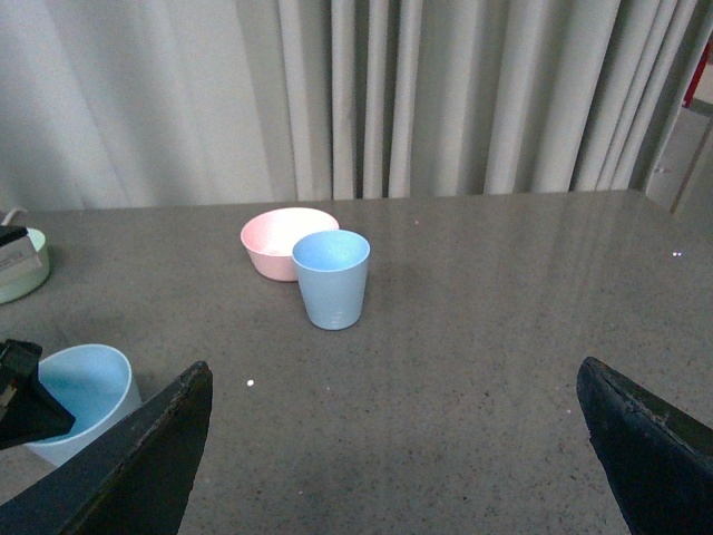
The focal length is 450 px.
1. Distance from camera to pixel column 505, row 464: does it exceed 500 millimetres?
No
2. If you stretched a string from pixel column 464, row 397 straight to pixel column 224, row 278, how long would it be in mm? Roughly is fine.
313 millimetres
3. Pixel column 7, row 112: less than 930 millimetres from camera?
Yes
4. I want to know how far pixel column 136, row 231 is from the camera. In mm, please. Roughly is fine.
638 millimetres
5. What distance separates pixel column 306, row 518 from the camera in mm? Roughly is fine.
296 millimetres
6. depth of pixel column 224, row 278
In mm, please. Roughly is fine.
535 millimetres
